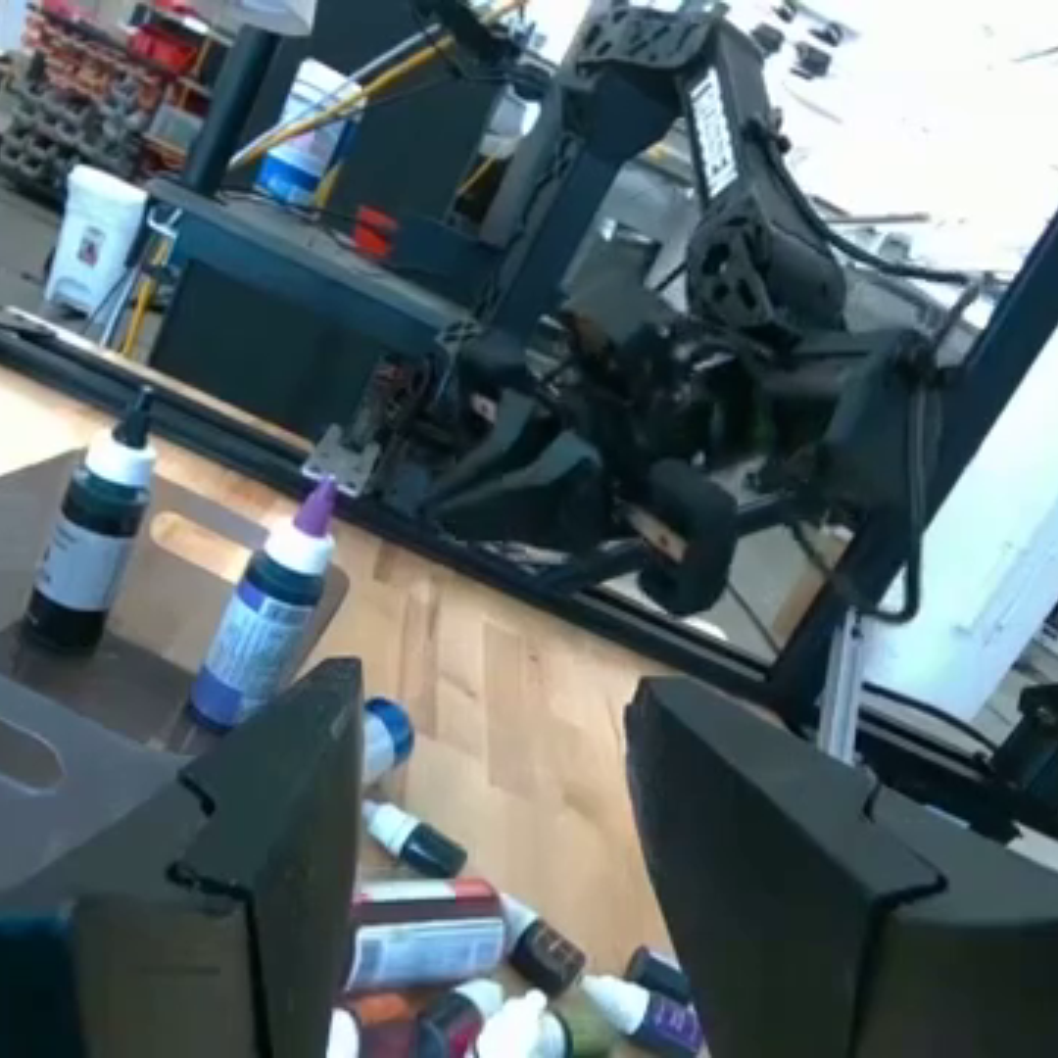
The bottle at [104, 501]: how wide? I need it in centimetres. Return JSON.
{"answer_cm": 3}

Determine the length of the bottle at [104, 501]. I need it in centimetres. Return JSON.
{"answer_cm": 13}

